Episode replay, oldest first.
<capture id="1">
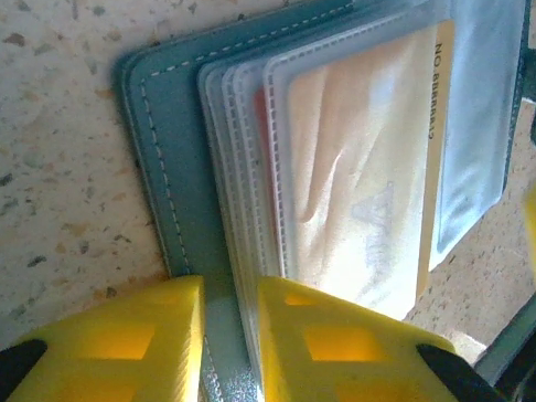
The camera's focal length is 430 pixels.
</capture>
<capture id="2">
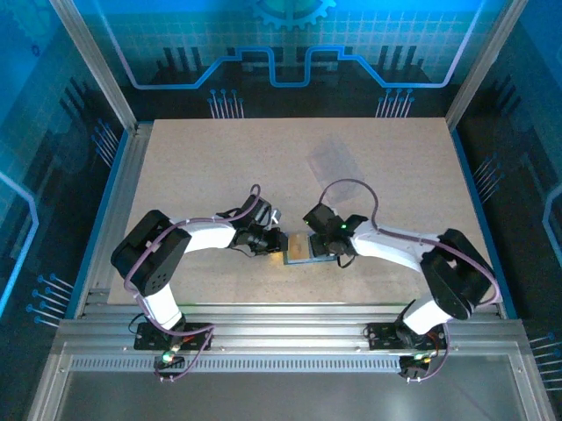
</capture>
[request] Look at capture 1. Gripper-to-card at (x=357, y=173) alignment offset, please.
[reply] 27 mm to the right / 24 mm up
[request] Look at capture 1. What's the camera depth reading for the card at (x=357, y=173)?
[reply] ~93 mm
